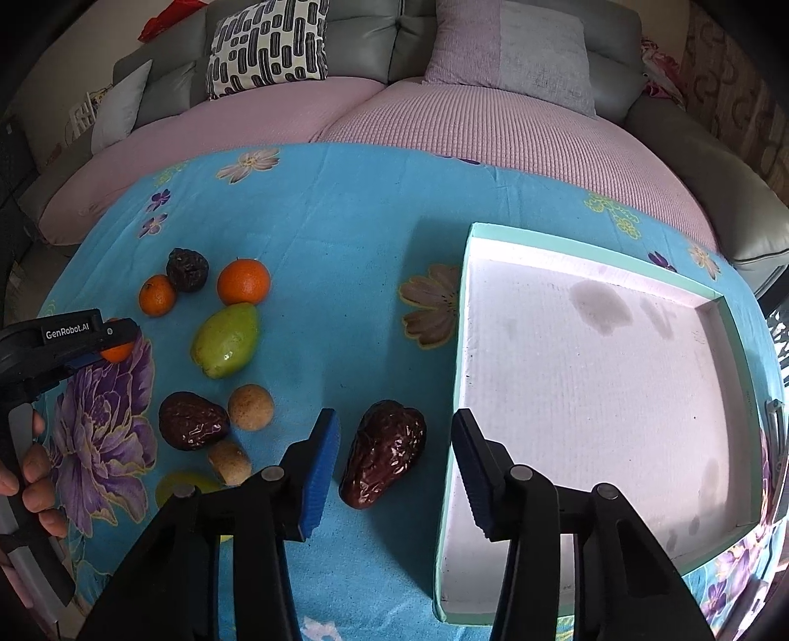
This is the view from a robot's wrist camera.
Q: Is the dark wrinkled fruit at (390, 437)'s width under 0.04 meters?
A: yes
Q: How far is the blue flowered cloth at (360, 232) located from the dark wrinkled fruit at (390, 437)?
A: about 0.167 meters
